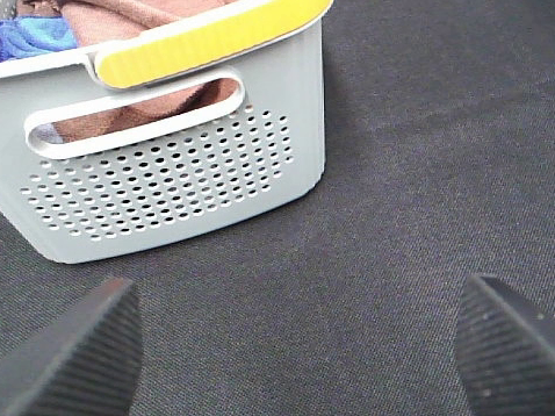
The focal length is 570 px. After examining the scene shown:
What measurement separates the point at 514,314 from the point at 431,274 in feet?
1.00

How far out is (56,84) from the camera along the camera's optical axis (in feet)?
0.97

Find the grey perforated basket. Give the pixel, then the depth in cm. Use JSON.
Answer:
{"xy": [171, 170], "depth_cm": 36.9}

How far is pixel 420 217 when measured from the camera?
422mm

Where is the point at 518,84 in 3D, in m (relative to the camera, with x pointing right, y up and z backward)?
(0.211, 0.108, -0.492)

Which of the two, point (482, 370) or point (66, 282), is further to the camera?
point (66, 282)

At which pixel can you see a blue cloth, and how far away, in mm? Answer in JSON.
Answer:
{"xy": [30, 35], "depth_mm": 480}

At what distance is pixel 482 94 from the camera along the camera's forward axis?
1.606ft

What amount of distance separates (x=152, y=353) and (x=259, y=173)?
0.14m

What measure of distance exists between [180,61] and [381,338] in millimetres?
213

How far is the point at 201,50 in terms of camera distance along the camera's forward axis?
292 mm

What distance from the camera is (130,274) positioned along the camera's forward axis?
1.395 ft

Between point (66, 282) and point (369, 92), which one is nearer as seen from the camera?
point (66, 282)

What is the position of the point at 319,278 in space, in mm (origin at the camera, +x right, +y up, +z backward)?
(30, -49, -404)

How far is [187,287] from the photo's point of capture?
16.25 inches

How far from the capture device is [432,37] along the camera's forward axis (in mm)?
543

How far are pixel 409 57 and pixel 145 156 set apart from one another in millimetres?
292

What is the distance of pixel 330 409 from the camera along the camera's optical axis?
1.154 feet

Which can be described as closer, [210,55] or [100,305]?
[100,305]
